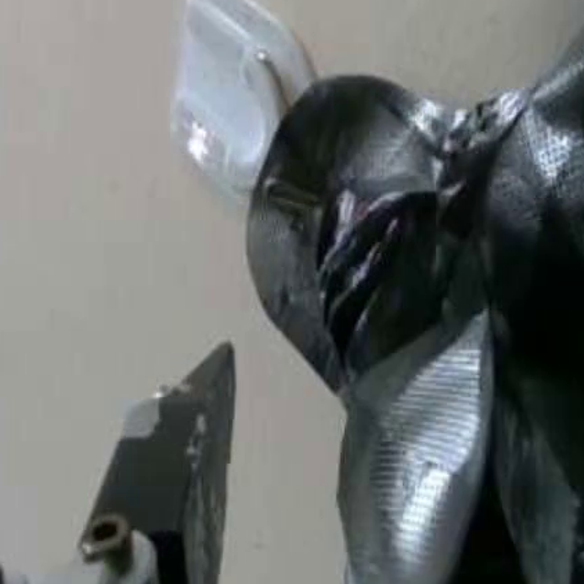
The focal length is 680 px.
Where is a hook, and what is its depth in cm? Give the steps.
Location: (227, 86)
Opposite edges: (182, 147), (262, 6)
Apparent size = √((262 - 182)² + (147 - 6)²) = 162 px
True size ≈ 4.8 cm
Distance = focal length · true size / apparent size = 680 · 4.8 / 162 = 20.1 cm
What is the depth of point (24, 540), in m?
0.386
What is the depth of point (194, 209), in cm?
22.5
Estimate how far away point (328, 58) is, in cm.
17.9
